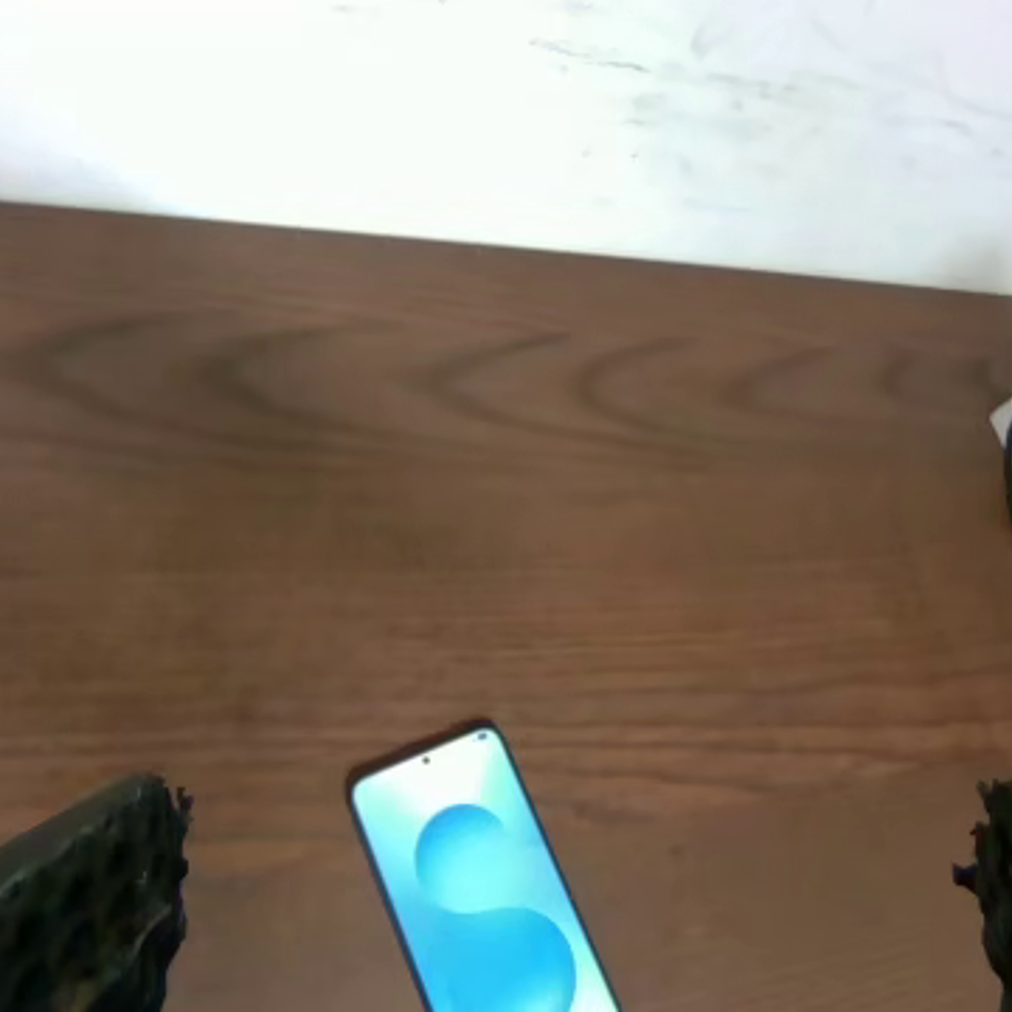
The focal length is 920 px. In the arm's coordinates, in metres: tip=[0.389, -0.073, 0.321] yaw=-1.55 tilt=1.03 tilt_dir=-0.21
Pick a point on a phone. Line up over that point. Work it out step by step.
Phone: pixel (479, 903)
Where the gripper would land: (277, 980)
Error right in the image ≈ 0.079 m
Error up in the image ≈ 0.031 m
Image right, in the arm's axes = (cos(yaw), sin(yaw)) = (cos(-1.55), sin(-1.55)) = (0.021, -1.000)
Image up, in the arm's axes = (-sin(yaw), cos(yaw)) = (1.000, 0.021)
Move = error right * image right + error up * image up = 0.079 * (0.021, -1.000) + 0.031 * (1.000, 0.021) = (0.033, -0.078) m
Goal = tip + move = (0.389, -0.073) + (0.033, -0.078) = (0.422, -0.151) m
Distance to move = sqrt(0.033^2 + (-0.078)^2) = 0.085 m
Lined up to begin with (within 0.02 m)? 0.085 >= 0.02, so no
